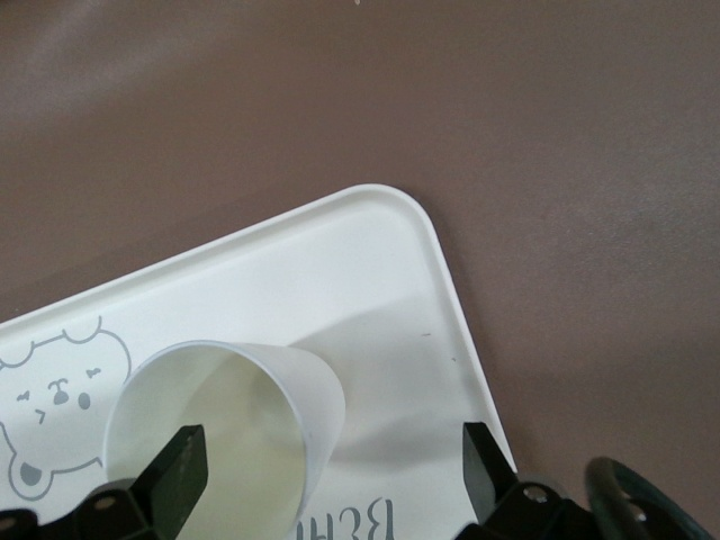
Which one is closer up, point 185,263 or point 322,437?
Point 322,437.
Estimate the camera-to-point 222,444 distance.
0.197 m.
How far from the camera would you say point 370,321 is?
0.217 m.
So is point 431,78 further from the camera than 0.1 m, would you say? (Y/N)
Y.
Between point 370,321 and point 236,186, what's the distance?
0.106 m.
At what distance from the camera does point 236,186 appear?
0.241 m.
